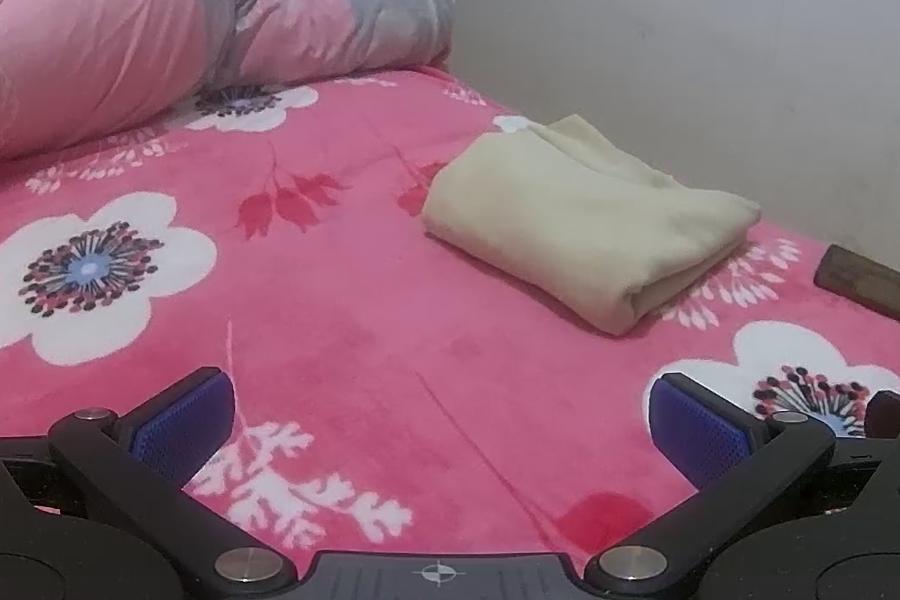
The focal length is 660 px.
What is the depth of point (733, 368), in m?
0.43
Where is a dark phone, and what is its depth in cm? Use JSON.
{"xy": [890, 296], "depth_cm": 48.8}
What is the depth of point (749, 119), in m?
1.30
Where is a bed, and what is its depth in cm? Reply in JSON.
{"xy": [353, 348], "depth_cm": 44.0}
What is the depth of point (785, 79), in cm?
120.1
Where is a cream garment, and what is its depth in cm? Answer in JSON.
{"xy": [578, 226], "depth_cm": 49.4}
